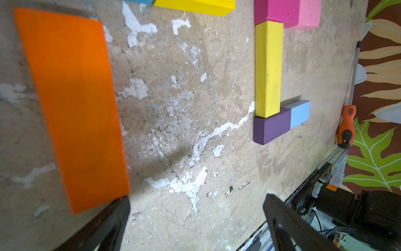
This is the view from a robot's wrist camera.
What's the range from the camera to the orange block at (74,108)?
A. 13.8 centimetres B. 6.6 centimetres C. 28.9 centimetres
B
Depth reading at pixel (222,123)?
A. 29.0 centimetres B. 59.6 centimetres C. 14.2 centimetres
C
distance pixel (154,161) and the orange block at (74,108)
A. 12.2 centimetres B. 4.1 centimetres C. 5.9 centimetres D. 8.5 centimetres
C
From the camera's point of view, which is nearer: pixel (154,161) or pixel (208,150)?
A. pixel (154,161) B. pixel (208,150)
A
